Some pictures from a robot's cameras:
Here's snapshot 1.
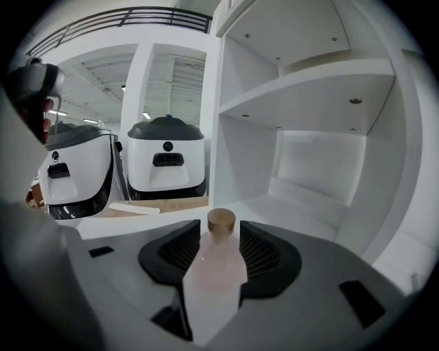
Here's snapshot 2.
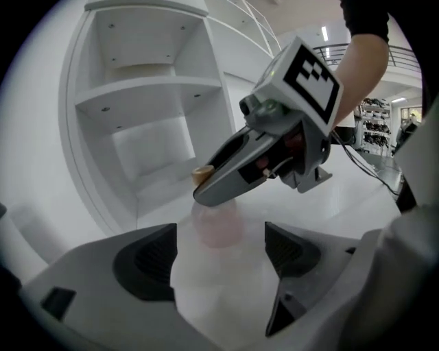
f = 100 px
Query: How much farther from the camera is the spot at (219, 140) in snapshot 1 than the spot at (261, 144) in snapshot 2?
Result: 131 millimeters
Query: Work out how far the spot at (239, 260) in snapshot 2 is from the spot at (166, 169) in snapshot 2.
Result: approx. 366 millimeters
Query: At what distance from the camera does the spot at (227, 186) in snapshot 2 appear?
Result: approx. 114 millimeters
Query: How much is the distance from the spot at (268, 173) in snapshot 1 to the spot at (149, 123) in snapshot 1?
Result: approx. 629 millimeters
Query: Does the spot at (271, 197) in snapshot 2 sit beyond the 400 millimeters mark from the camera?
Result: no
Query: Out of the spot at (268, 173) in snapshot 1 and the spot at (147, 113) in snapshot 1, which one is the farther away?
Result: the spot at (147, 113) in snapshot 1
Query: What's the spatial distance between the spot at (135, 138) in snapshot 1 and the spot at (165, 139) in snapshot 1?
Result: approx. 165 millimeters
